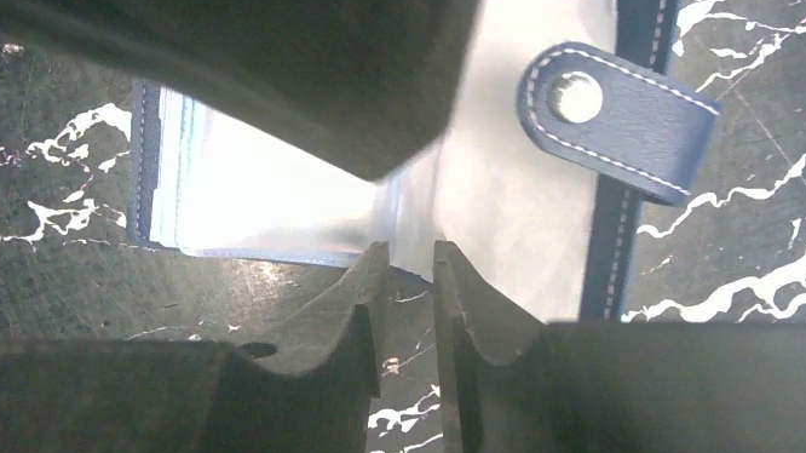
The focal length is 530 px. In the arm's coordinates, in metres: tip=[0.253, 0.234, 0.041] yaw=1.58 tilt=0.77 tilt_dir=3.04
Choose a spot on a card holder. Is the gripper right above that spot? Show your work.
Card holder: pixel (585, 26)
Where the gripper would land: (385, 231)
Error right in the image ≈ 0.066 m
Error up in the image ≈ 0.065 m
Image right, in the arm's axes = (cos(yaw), sin(yaw)) = (cos(1.58), sin(1.58)) = (-0.009, 1.000)
Image up, in the arm's axes = (-sin(yaw), cos(yaw)) = (-1.000, -0.009)
Move = error right * image right + error up * image up = 0.066 * (-0.009, 1.000) + 0.065 * (-1.000, -0.009) = (-0.066, 0.065) m
Target = tip + move = (0.253, 0.234) + (-0.066, 0.065) = (0.187, 0.299) m
Distance to move = sqrt((-0.066)^2 + 0.065^2) = 0.093 m
Lined up (within 0.02 m)? 0.093 >= 0.02, so no
